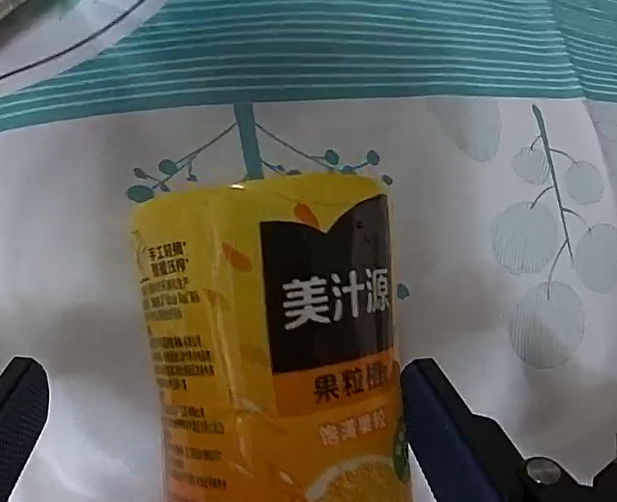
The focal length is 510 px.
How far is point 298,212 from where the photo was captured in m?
0.09

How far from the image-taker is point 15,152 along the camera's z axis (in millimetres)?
129

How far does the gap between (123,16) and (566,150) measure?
18.4 centimetres

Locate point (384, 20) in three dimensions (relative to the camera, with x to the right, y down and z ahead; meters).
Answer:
(0.031, -0.086, 0.175)

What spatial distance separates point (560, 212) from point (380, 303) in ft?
0.43

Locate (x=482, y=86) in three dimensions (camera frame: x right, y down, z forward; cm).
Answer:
(7.1, -6.4, 18.6)

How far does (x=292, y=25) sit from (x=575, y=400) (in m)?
0.18

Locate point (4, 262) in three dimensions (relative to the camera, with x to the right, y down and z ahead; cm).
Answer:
(-8.5, 0.4, 12.4)

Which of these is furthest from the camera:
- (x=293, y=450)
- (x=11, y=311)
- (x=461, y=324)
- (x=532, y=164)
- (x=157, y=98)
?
(x=532, y=164)

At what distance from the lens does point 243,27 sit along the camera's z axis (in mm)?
157

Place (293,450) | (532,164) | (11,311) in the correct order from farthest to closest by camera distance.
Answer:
1. (532,164)
2. (11,311)
3. (293,450)

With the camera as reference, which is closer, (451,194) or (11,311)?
(11,311)

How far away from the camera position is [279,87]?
0.16 meters

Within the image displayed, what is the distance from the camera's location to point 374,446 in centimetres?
9.4

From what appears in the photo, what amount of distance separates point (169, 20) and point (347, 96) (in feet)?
0.21

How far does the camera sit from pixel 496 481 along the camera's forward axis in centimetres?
7.7

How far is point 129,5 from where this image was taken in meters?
0.15

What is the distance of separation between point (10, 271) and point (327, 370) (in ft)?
0.31

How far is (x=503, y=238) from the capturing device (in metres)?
0.18

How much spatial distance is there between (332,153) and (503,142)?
0.245 ft

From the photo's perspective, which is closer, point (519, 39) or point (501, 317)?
point (501, 317)

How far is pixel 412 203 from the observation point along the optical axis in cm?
16.8

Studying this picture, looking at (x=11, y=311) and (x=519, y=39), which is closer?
(x=11, y=311)
